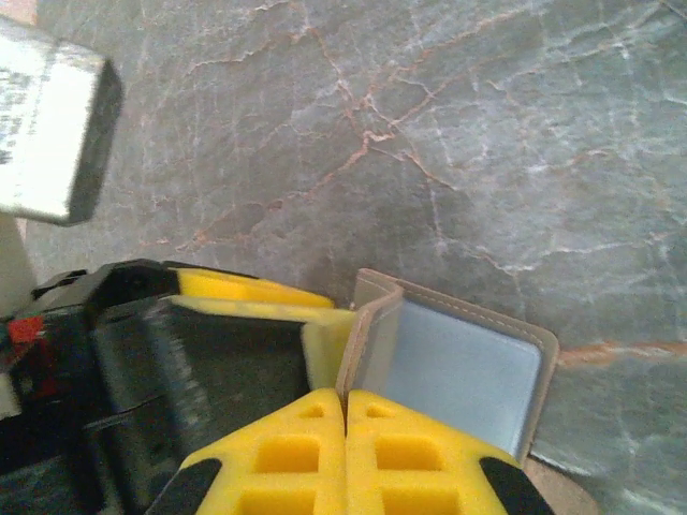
Between pixel 542,24 and the blurred pale block at 54,129, the one closer to the camera is the blurred pale block at 54,129.
Between pixel 409,62 and pixel 321,461, the one closer to the camera is pixel 321,461.
Between pixel 156,245 and pixel 32,153, the one closer to the camera is pixel 32,153.
Between pixel 150,430 and pixel 438,410, the one closer to the camera is pixel 150,430.
Pixel 150,430 and the blurred pale block at 54,129 sit about 7.2 centimetres from each other.
A string stretched from pixel 321,461 to pixel 438,410 would measure 9.3 centimetres.
